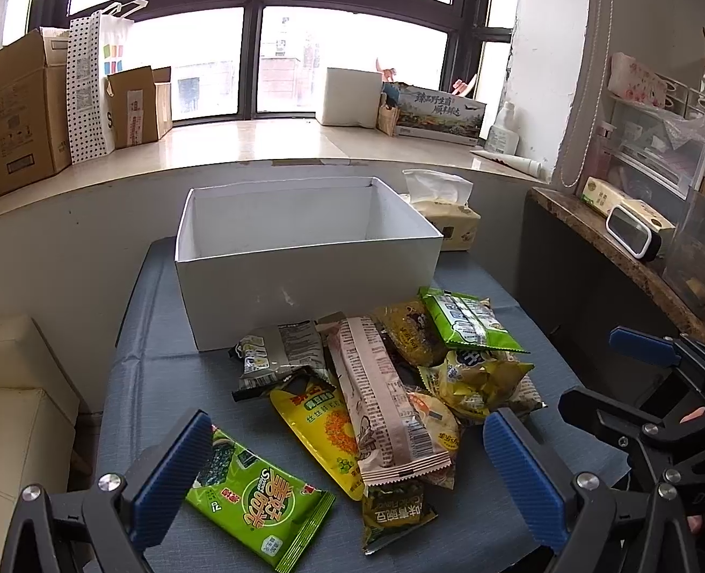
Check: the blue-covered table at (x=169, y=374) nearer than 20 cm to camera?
No.
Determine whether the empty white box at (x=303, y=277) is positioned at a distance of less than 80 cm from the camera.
Yes.
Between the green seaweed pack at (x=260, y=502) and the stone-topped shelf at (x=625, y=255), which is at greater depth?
From the camera's viewpoint, the farther of the green seaweed pack at (x=260, y=502) and the stone-topped shelf at (x=625, y=255) is the stone-topped shelf.
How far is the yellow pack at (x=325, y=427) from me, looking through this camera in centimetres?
The yellow pack at (x=325, y=427) sits 26.5 cm from the camera.
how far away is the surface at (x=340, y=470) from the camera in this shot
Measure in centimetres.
The distance from the camera to the surface at (x=340, y=470) is 23.8 cm.
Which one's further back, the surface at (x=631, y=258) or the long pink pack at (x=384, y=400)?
As for the surface at (x=631, y=258) and the long pink pack at (x=384, y=400), the farther away is the surface at (x=631, y=258).
